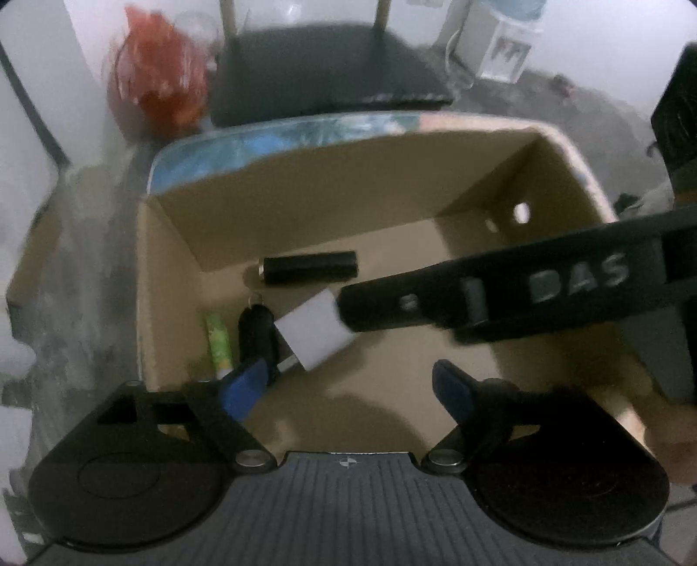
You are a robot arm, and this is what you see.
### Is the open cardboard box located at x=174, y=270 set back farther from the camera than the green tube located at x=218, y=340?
No.

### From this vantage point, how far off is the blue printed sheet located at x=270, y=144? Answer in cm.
Maybe 34.1cm.

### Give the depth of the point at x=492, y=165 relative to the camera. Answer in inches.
10.0in or so.

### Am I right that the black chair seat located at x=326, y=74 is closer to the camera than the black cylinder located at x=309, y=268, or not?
No.

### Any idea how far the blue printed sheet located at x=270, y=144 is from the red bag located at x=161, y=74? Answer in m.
Around 0.688m.

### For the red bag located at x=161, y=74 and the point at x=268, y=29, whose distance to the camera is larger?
The red bag located at x=161, y=74 is the more distant one.

